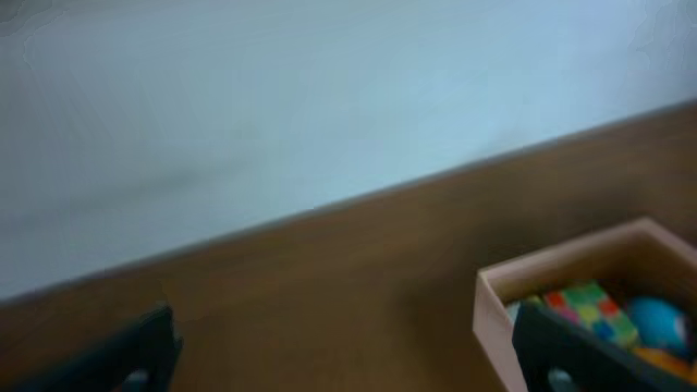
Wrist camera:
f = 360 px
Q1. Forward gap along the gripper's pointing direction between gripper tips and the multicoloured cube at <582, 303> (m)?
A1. To be level with the multicoloured cube at <582, 303>, the gripper must still advance 0.190m.

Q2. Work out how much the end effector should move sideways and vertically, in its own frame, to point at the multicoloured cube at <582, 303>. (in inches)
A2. The sideways and vertical offset from the gripper's axis to the multicoloured cube at <582, 303> is 8.9in to the right and 6.7in down.

